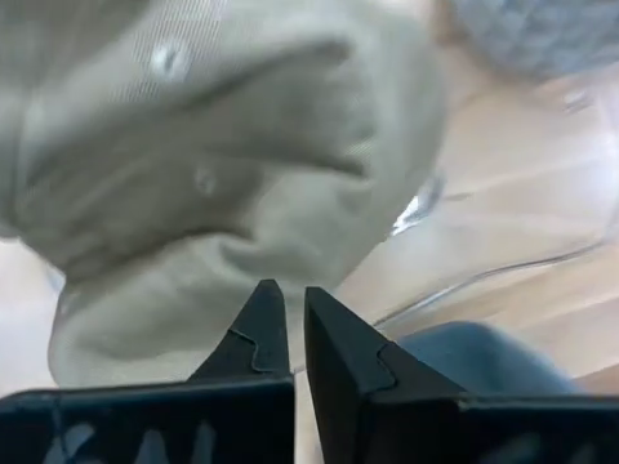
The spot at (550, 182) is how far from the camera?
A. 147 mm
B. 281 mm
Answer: B
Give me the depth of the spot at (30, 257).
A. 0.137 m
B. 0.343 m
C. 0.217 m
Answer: C
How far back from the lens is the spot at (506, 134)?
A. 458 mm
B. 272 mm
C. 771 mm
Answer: B
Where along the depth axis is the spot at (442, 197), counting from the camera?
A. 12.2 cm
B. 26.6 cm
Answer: B
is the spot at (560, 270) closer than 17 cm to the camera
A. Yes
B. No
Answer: B
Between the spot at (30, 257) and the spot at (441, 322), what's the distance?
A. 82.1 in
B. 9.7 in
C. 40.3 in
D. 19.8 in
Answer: B
